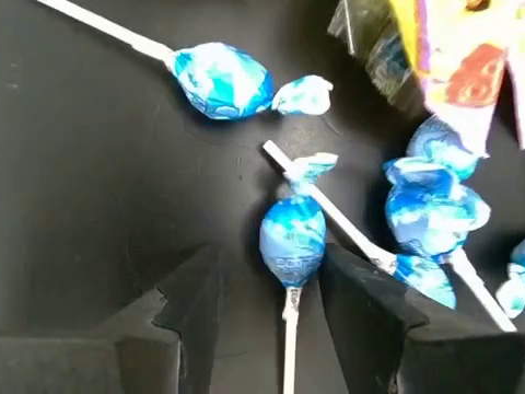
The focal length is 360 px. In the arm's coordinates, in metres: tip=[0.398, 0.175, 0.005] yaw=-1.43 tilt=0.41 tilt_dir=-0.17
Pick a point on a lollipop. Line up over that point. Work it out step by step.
Lollipop: at (292, 241)
Going straight down, the gripper lands at: (268, 258)
Gap right in the picture ~ 0.003 m
Gap up in the picture ~ 0.008 m
Picture right, in the arm's axes = (cos(yaw), sin(yaw)) = (cos(-1.43), sin(-1.43)) = (0.140, -0.990)
Picture up, in the arm's axes = (-sin(yaw), cos(yaw)) = (0.990, 0.140)
Move = gap right * picture right + gap up * picture up = 0.003 * (0.140, -0.990) + 0.008 * (0.990, 0.140) = (0.008, -0.002) m
Goal = tip + move = (0.398, 0.175) + (0.008, -0.002) = (0.406, 0.173) m
Distance to move = sqrt(0.008**2 + (-0.002)**2) = 0.008 m
Lined up to begin with (within 0.02 m)? 0.008 < 0.02, so yes
